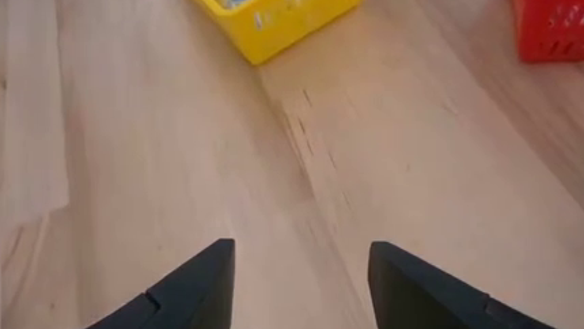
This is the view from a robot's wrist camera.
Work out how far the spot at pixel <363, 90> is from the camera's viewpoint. about 26.9 centimetres
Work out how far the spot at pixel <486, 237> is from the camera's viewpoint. about 21.0 centimetres
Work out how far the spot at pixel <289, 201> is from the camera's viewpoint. about 23.8 centimetres
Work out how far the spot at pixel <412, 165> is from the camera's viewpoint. about 23.6 centimetres
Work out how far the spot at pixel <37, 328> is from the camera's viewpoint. about 22.5 centimetres
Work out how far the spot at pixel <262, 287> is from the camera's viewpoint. about 21.6 centimetres
